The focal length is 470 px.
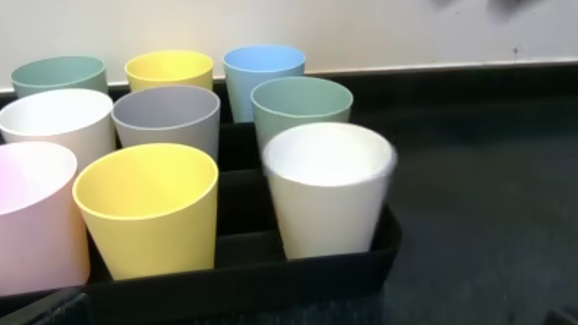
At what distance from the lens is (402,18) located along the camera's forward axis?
1.623ft

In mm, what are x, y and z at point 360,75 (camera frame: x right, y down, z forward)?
(79, -95, 521)

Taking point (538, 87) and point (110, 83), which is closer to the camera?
point (110, 83)

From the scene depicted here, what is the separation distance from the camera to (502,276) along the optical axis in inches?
12.23

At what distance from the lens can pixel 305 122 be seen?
0.322m

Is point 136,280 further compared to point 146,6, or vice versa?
point 146,6

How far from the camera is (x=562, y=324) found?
82 mm

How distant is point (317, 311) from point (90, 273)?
14.3 centimetres

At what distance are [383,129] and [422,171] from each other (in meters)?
0.086

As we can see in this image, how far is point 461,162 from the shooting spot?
445 mm

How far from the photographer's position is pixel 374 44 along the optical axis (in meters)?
0.507

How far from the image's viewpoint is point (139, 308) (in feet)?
0.869

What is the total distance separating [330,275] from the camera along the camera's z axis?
10.96 inches

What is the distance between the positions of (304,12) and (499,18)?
22.1 centimetres

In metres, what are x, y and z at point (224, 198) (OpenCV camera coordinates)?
(-0.046, 0.026, 0.334)

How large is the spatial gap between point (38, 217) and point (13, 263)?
0.031 m

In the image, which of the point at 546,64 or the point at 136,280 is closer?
the point at 136,280

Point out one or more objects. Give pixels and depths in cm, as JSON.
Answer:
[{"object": "tray", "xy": [250, 285], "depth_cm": 27.1}]
